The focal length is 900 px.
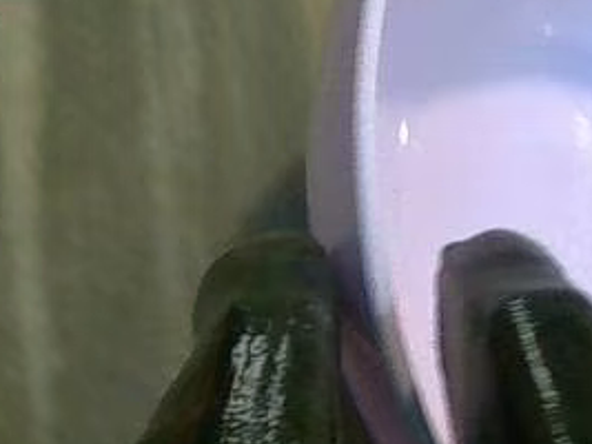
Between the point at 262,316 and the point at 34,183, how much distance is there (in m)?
0.07

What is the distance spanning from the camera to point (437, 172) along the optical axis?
0.504 feet

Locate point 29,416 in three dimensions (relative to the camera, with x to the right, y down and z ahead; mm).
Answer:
(-34, 25, 117)

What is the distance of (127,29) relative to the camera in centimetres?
15.4

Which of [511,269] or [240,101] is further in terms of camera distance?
[240,101]

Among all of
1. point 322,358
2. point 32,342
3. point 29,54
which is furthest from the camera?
point 29,54

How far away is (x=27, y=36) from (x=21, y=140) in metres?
0.02

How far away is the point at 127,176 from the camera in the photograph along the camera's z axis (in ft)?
0.46

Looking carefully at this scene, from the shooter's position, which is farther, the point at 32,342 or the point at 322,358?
the point at 32,342

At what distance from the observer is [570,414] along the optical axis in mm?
64

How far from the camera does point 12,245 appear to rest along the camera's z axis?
0.13 m

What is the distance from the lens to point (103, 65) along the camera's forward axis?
0.488 ft

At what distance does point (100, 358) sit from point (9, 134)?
3.7 cm

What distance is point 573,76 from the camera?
0.542 ft

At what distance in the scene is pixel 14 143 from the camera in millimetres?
135

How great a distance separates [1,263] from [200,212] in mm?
32

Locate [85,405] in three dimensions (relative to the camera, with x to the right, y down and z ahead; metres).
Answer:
(-0.028, 0.025, 0.121)

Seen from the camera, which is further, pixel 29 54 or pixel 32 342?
pixel 29 54

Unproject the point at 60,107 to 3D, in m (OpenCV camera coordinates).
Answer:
(-0.036, -0.018, 0.141)

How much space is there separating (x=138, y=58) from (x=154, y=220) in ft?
0.10

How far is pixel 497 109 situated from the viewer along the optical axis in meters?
0.16

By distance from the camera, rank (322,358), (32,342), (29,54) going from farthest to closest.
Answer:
1. (29,54)
2. (32,342)
3. (322,358)
